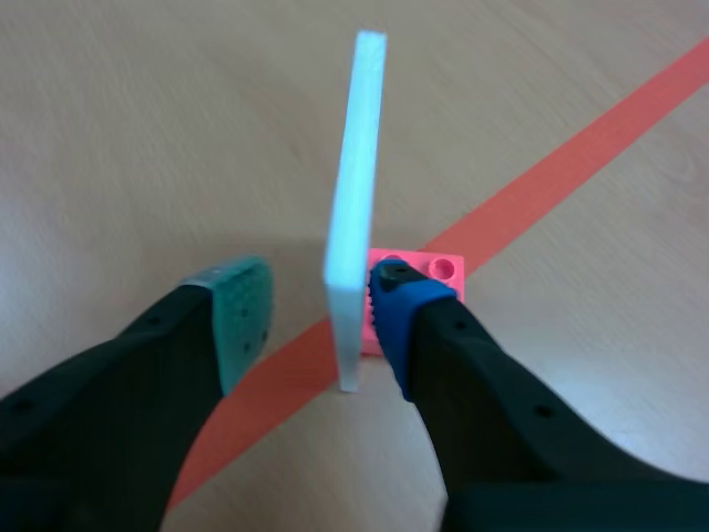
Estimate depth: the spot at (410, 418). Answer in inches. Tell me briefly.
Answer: It's roughly 6 inches from the lens.
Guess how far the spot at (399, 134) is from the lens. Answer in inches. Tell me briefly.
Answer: The camera is 8 inches from the spot at (399, 134).
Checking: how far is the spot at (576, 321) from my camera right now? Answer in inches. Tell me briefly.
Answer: It's 7 inches away.
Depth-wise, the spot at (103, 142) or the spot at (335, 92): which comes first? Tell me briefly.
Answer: The spot at (103, 142) is closest.
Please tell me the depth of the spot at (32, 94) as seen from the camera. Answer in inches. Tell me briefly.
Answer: The spot at (32, 94) sits about 7 inches away.
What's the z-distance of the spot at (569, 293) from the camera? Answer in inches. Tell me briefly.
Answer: Roughly 7 inches from the viewpoint.
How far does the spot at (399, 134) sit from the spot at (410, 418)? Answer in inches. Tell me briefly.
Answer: approx 5 inches
